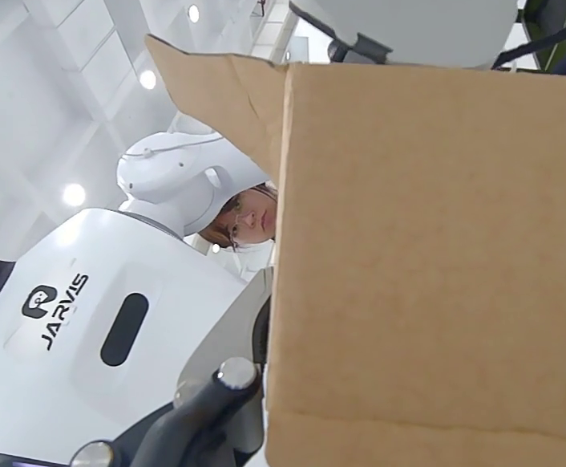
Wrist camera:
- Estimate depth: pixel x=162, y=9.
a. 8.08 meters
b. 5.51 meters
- b. 5.51 meters
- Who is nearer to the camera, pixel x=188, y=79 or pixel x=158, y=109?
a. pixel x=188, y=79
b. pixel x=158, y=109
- a. pixel x=188, y=79
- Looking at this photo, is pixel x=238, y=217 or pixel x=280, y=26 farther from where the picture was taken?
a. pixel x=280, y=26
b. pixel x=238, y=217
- a. pixel x=280, y=26
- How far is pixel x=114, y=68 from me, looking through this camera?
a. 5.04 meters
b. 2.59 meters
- a. 5.04 meters
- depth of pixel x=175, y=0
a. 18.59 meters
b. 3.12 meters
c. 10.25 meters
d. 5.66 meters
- d. 5.66 meters
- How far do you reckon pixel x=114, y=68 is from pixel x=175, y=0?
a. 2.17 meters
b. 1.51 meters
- b. 1.51 meters
